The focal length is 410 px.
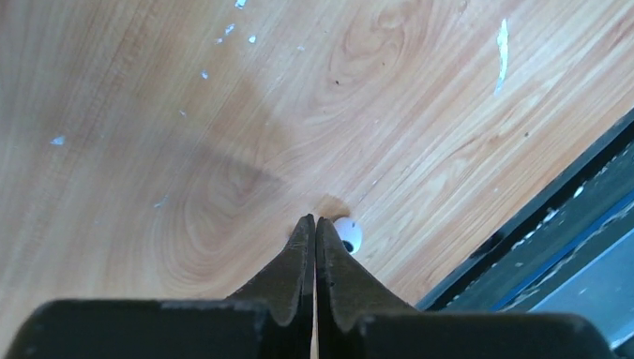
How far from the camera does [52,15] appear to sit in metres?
0.10

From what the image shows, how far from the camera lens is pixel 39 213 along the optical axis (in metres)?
0.13

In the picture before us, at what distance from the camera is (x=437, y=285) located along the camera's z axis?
0.29 meters

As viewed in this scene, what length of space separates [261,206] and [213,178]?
0.03 meters

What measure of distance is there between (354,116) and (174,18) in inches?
2.84

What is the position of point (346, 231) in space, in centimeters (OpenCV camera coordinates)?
(1.4, 2.4, 18.9)

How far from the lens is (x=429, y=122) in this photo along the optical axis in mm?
170

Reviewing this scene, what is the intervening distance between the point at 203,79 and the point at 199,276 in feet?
0.32

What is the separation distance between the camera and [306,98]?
14.2 centimetres

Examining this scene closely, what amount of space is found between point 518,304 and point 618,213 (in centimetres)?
10.7

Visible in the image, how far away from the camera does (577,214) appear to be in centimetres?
28.2

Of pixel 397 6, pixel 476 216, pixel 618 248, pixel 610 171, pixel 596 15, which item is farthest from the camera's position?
pixel 618 248

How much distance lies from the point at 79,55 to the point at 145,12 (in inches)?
0.84

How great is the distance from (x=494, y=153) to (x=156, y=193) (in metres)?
0.16

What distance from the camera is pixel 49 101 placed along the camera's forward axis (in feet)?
0.37

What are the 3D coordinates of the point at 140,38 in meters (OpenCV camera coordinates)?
(-0.048, -0.038, 0.110)

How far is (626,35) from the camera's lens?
17.9 cm

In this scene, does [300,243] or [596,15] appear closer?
[300,243]

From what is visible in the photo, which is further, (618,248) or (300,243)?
(618,248)

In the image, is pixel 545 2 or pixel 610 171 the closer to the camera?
pixel 545 2

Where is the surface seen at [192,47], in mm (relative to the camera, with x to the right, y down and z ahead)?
(-36, -38, 116)

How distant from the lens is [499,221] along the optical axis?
24.9 cm

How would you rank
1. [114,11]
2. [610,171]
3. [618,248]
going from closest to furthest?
[114,11] → [610,171] → [618,248]
